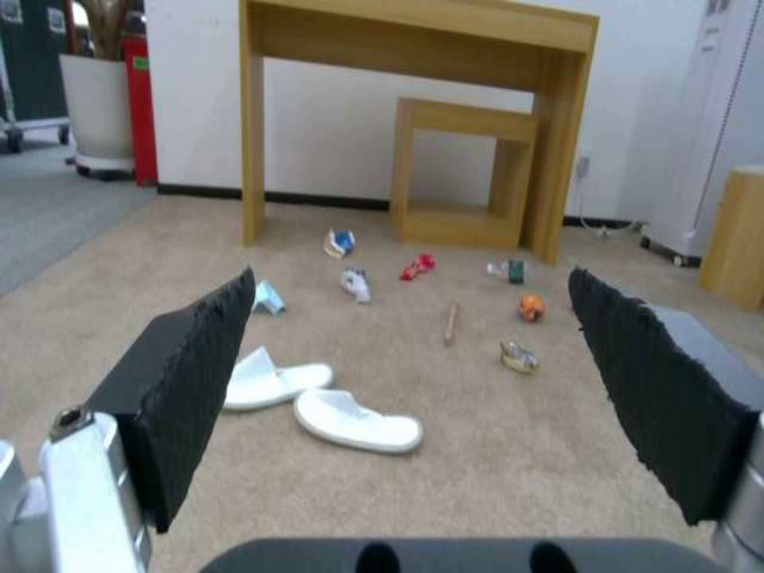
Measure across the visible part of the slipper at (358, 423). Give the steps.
Physical size ≈ 24.5 cm
Edge pixels: (296, 399), (415, 446)
Size in the image = √((415 − 296)² + (446 − 399)²) = 128 px
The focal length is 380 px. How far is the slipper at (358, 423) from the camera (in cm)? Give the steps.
Distance = focal length × physical size / size in the image = 380 × 24.5 / 128 = 72.7 cm
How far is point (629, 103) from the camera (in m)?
2.209
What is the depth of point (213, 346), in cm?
8.9
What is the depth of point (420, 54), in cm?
172.1
